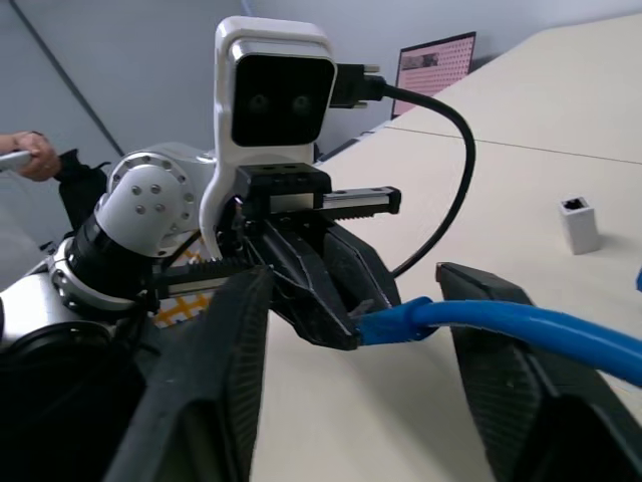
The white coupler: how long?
1.4 inches
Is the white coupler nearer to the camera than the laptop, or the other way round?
the white coupler
